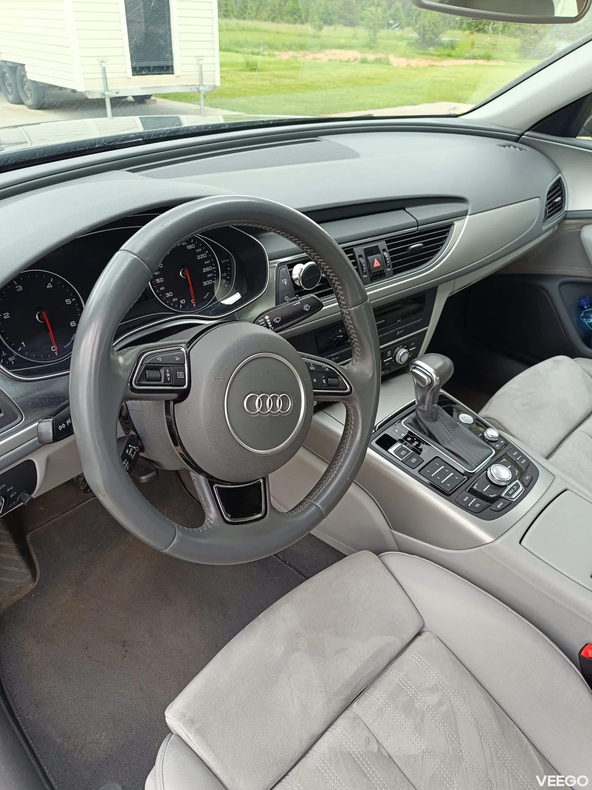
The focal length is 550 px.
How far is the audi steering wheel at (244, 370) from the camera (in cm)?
58.9
